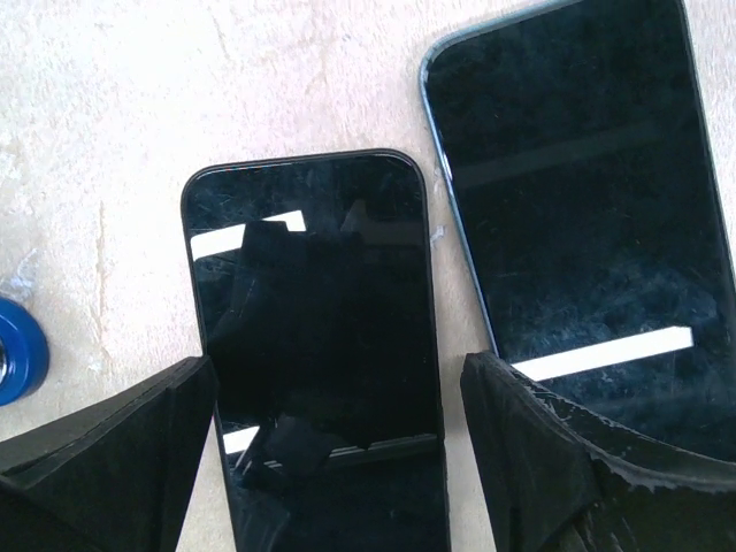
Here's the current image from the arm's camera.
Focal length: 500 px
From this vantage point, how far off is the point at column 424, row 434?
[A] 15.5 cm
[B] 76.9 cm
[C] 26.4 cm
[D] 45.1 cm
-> [A] 15.5 cm
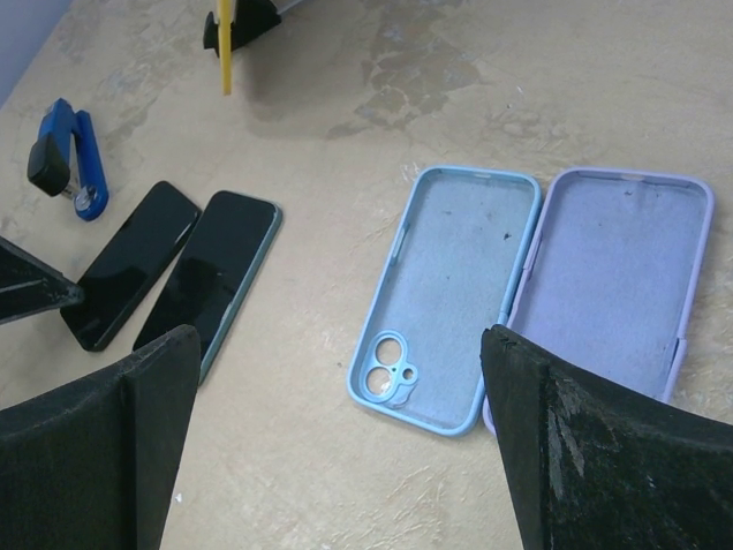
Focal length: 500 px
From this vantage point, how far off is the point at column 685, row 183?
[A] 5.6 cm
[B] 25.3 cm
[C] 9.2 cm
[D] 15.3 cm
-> [B] 25.3 cm
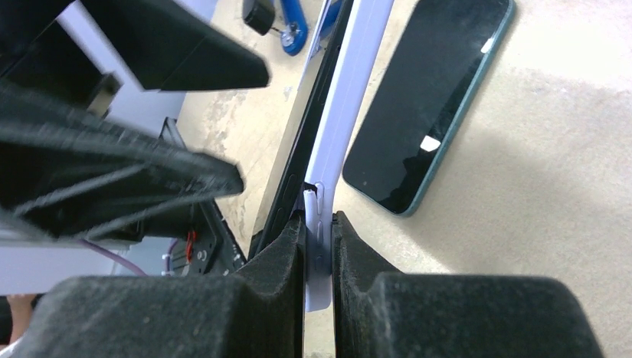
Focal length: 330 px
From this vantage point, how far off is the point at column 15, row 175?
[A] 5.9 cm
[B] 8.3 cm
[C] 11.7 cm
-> [C] 11.7 cm
